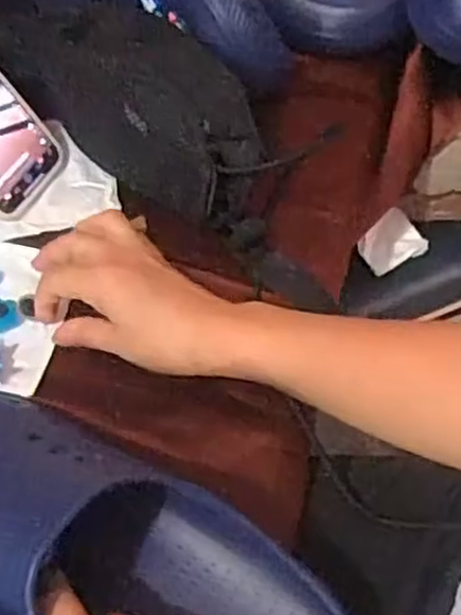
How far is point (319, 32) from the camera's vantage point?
25.77 inches

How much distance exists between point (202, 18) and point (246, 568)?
1.332 ft

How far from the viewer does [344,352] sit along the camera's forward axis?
438mm

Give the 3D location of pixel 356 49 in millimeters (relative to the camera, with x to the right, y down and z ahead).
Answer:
(109, -224, 663)

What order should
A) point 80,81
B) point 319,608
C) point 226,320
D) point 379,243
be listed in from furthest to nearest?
point 379,243, point 80,81, point 226,320, point 319,608

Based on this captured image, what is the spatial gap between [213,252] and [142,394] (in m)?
0.122

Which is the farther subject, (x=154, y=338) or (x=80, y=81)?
(x=80, y=81)

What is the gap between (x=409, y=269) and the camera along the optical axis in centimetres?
74.8

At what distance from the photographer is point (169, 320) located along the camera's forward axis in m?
0.445

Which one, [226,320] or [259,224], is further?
[259,224]

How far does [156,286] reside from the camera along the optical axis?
17.74 inches

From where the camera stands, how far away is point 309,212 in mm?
564

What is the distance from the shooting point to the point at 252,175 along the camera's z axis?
1.725 ft

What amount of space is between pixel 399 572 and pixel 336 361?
13.3 cm

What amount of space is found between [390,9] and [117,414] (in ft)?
1.378

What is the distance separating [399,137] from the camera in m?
0.688

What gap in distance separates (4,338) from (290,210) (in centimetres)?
22.2

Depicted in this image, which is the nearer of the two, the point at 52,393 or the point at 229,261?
the point at 52,393

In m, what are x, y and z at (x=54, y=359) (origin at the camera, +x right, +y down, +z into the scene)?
(-0.117, 0.035, 0.496)

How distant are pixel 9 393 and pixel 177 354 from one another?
11.1 cm

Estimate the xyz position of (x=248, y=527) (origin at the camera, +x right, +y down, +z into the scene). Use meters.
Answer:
(0.009, 0.113, 0.383)

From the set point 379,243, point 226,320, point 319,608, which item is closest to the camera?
point 319,608

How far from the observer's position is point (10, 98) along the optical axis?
55.7cm
